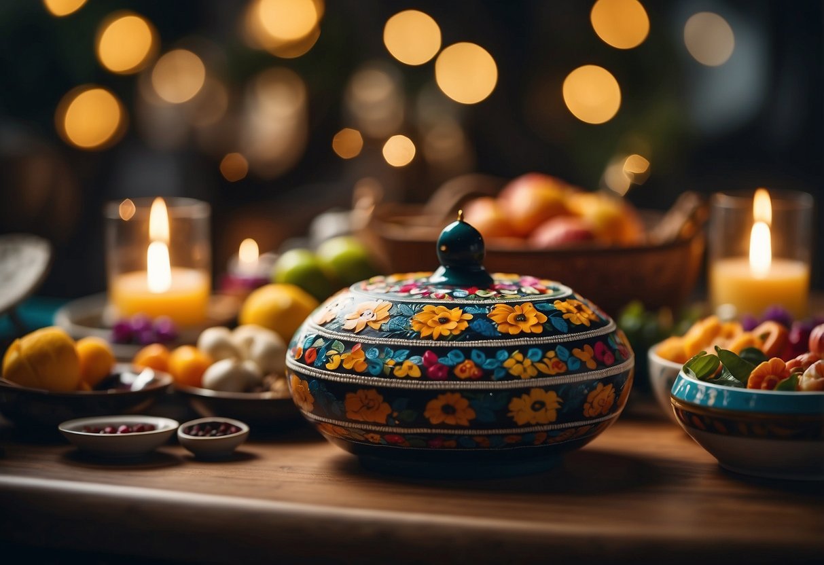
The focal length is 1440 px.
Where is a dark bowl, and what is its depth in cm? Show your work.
Position in the image: (242, 406)
Endpoints: (178, 393), (298, 414)
Size in pixels = sqrt((298 - 178)**2 + (414 - 393)**2) = 122 px
Physical size ~ 9.7 cm
Depth = focal length * physical size / size in pixels = 1440 * 9.7 / 122 = 114.5 cm
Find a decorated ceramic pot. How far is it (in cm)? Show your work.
Position in the image: (460, 367)
Endpoints: (287, 364), (630, 369)
Size in pixels = sqrt((630 - 287)**2 + (369 - 364)**2) = 343 px
Physical size ~ 24.4 cm
Depth = focal length * physical size / size in pixels = 1440 * 24.4 / 343 = 102.4 cm
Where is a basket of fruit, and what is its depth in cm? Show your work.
Position in the image: (558, 237)
Endpoints: (372, 212), (701, 254)
Size in pixels = sqrt((701 - 372)**2 + (254 - 212)**2) = 332 px
Physical size ~ 31.0 cm
Depth = focal length * physical size / size in pixels = 1440 * 31.0 / 332 = 134.5 cm
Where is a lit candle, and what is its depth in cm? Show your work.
Position in the image: (761, 273)
Endpoints: (757, 190), (762, 312)
Size in pixels = sqrt((762 - 757)**2 + (312 - 190)**2) = 122 px
Physical size ~ 11.8 cm
Depth = focal length * physical size / size in pixels = 1440 * 11.8 / 122 = 139.3 cm
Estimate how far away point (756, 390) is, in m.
1.00
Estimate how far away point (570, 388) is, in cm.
101.3
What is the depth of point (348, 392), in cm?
101.7
